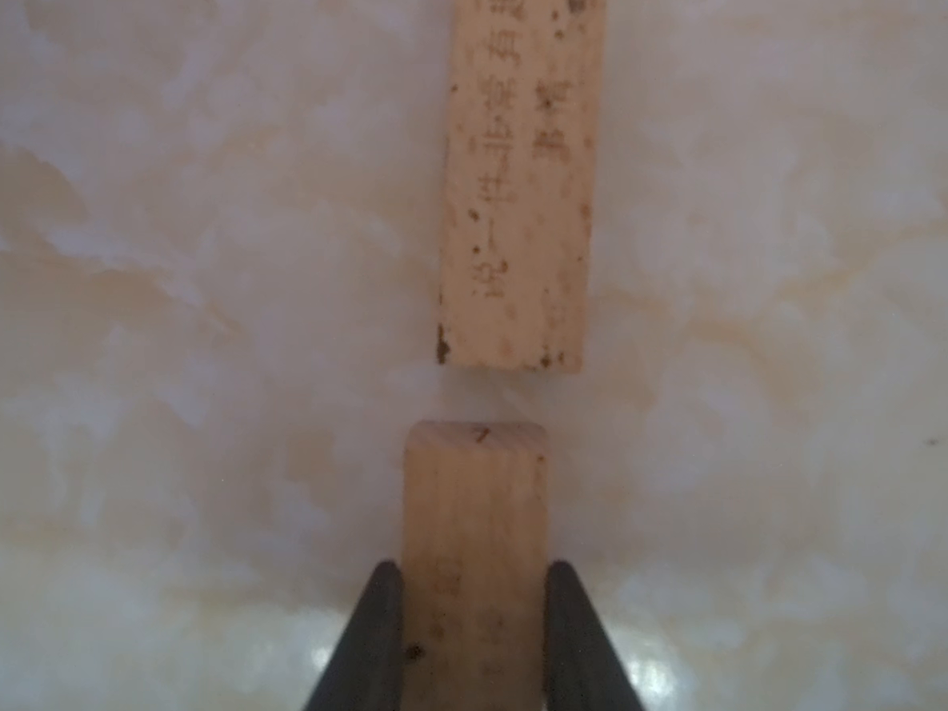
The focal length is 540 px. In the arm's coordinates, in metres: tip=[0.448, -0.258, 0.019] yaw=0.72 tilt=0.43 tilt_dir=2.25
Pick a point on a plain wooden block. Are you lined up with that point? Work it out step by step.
Plain wooden block: pixel (476, 497)
Where the gripper would land: (475, 587)
Offset right in the picture ~ 0.001 m
Offset up in the picture ~ 0.019 m
Picture right, in the arm's axes = (cos(yaw), sin(yaw)) = (cos(0.72), sin(0.72)) = (0.752, 0.659)
Picture up, in the arm's axes = (-sin(yaw), cos(yaw)) = (-0.659, 0.752)
Move = offset right * picture right + offset up * picture up = 0.001 * (0.752, 0.659) + 0.019 * (-0.659, 0.752) = (-0.012, 0.015) m
New position = tip + move = (0.448, -0.258) + (-0.012, 0.015) = (0.436, -0.243) m
Distance to move = sqrt((-0.012)**2 + 0.015**2) = 0.019 m
Lined up (within 0.02 m)? 0.019 < 0.02, so yes
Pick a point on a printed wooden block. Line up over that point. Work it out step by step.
Printed wooden block: pixel (520, 113)
Where the gripper would land: (475, 587)
Offset right in the picture ~ 0.008 m
Offset up in the picture ~ 0.076 m
Picture right, in the arm's axes = (cos(yaw), sin(yaw)) = (cos(0.72), sin(0.72)) = (0.752, 0.659)
Picture up, in the arm's axes = (-sin(yaw), cos(yaw)) = (-0.659, 0.752)
Move = offset right * picture right + offset up * picture up = 0.008 * (0.752, 0.659) + 0.076 * (-0.659, 0.752) = (-0.044, 0.062) m
New position = tip + move = (0.448, -0.258) + (-0.044, 0.062) = (0.404, -0.196) m
Distance to move = sqrt((-0.044)**2 + 0.062**2) = 0.076 m
Lined up already (within 0.02 m)? 0.076 >= 0.02, so no
